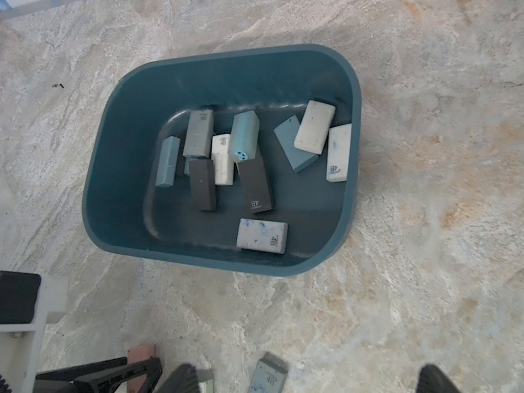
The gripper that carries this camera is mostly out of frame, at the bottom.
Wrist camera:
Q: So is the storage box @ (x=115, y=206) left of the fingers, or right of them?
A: left
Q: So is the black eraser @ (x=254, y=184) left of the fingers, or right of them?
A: left
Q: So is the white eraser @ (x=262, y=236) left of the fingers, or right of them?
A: left
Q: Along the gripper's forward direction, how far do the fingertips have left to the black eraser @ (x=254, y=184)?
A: 20.1 cm
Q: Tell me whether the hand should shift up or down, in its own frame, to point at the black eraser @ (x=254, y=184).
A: down
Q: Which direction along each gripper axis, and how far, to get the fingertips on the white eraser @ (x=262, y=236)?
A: left by 4.3 cm, down by 7.0 cm, forward by 17.9 cm
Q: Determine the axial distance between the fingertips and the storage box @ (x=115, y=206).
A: 21.3 cm
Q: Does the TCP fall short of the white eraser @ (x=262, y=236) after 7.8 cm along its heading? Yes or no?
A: yes
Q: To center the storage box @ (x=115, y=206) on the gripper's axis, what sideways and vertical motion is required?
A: left by 18.7 cm, down by 6.1 cm
